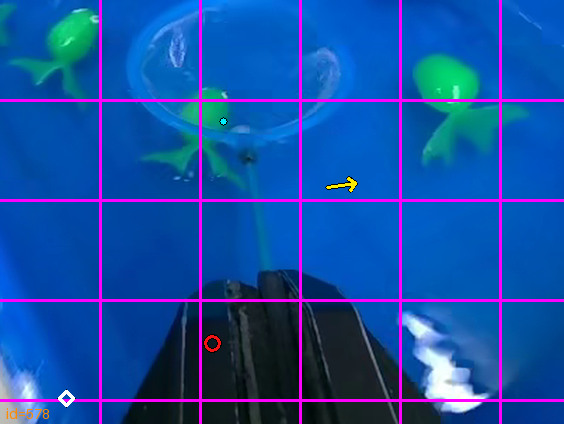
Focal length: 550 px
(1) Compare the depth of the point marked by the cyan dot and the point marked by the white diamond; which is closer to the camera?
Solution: the point marked by the white diamond
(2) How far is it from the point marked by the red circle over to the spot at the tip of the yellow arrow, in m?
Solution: approx. 0.117m
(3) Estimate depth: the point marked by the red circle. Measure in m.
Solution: approx. 0.067m
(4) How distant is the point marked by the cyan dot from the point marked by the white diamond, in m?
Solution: approx. 0.110m
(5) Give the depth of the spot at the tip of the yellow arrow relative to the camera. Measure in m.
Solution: approx. 0.176m
